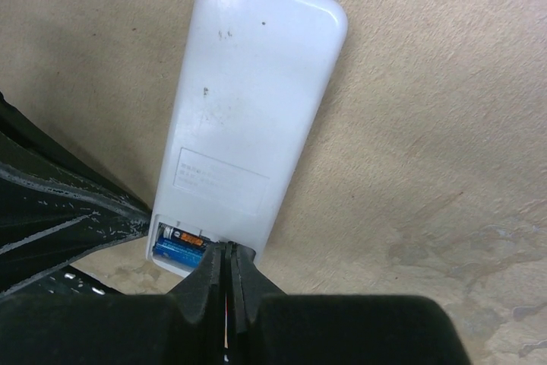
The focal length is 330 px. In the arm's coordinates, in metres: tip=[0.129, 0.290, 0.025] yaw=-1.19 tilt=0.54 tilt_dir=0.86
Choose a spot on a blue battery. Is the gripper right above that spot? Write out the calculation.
Blue battery: at (178, 252)
Going straight down, the gripper lands at: (236, 229)
Gap right in the picture ≈ -0.024 m
Gap up in the picture ≈ -0.008 m
Picture right, in the arm's axes = (cos(yaw), sin(yaw)) = (cos(-1.19), sin(-1.19)) = (0.372, -0.928)
Picture up, in the arm's axes = (-sin(yaw), cos(yaw)) = (0.928, 0.372)
Move = gap right · picture right + gap up · picture up = -0.024 · (0.372, -0.928) + (-0.008) · (0.928, 0.372) = (-0.016, 0.019) m
Goal = tip + move = (0.129, 0.290) + (-0.016, 0.019) = (0.113, 0.309) m
Length of the move = √((-0.016)² + 0.019²) = 0.025 m
Lined up (within 0.02 m)? 0.025 ≥ 0.02, so no
